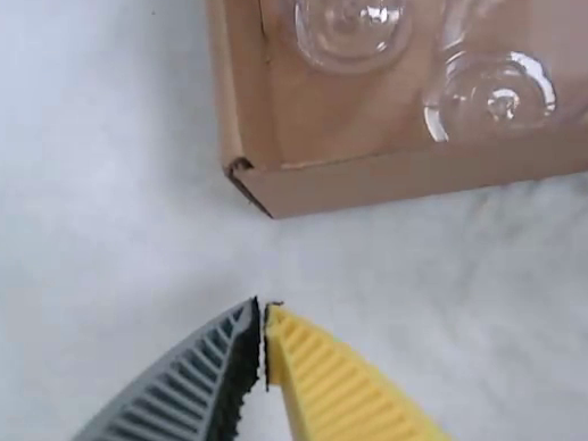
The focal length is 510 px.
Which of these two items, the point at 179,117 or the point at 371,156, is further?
the point at 179,117

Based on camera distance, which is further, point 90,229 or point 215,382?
point 90,229

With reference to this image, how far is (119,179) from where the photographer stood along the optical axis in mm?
170

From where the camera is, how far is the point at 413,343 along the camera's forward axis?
144mm

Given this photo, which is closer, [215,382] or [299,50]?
[215,382]

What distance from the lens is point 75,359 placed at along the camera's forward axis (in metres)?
0.16

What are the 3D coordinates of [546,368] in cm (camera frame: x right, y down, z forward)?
(6.7, 4.0, 13.6)

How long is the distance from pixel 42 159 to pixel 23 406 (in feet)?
0.26

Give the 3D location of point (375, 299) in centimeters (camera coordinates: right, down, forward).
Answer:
(2.4, 2.3, 14.8)

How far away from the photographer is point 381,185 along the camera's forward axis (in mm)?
132

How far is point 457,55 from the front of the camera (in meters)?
0.16

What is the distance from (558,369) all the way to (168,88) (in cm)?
14.5

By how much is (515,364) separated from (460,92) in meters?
0.08

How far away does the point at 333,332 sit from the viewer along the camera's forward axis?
0.15 metres

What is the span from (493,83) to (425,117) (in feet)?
0.07

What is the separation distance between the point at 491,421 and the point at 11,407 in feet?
0.47

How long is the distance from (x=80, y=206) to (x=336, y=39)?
99mm

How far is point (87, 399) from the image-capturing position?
0.16m

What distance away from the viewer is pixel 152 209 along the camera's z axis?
6.51 inches

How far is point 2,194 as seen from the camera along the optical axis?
0.18 meters

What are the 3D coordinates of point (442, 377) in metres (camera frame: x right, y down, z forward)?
(0.041, 0.043, 0.140)
